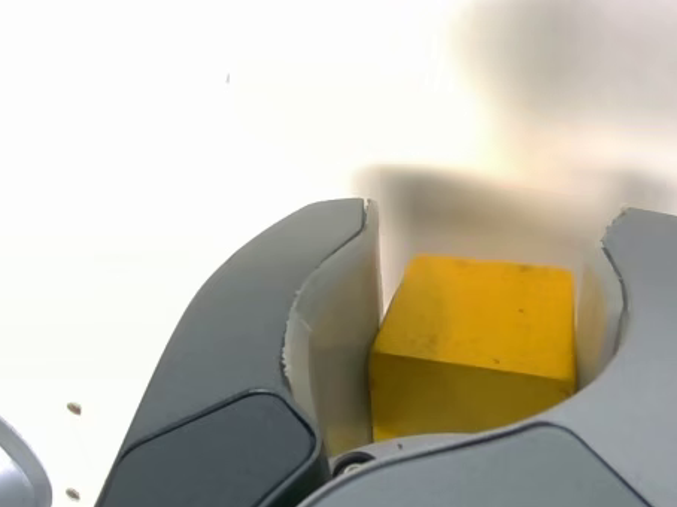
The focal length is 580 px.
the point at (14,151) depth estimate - 21.2 cm
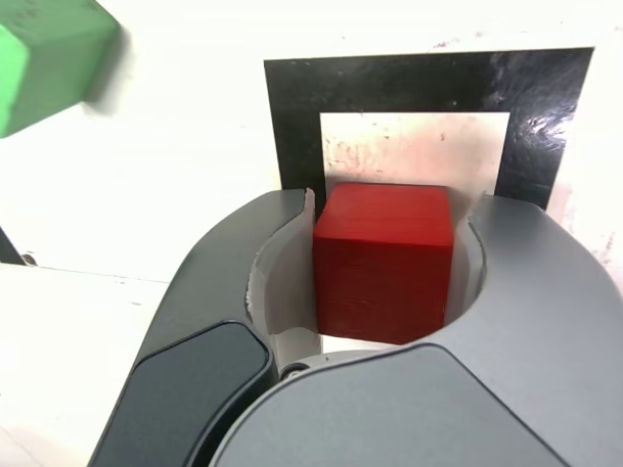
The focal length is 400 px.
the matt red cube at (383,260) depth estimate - 11.4 cm
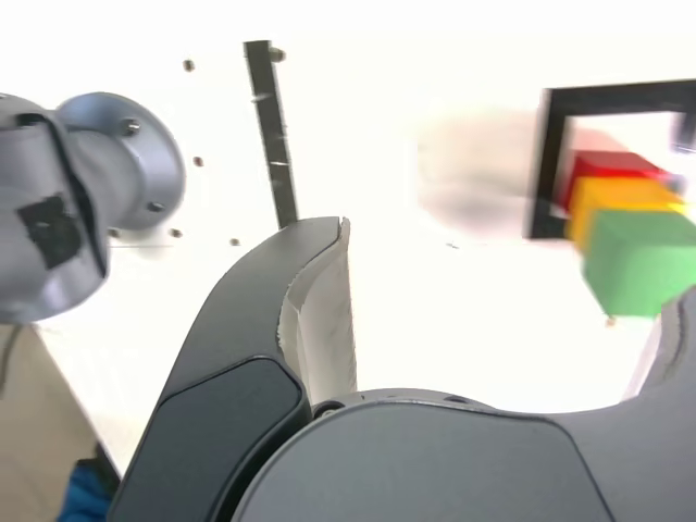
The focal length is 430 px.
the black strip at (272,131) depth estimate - 30.1 cm
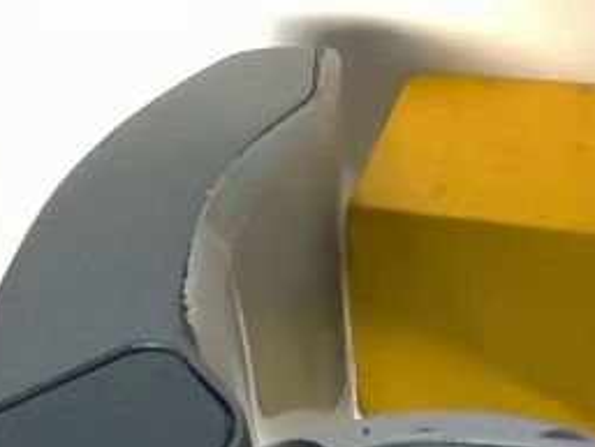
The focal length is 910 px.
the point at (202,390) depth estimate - 7.2 cm
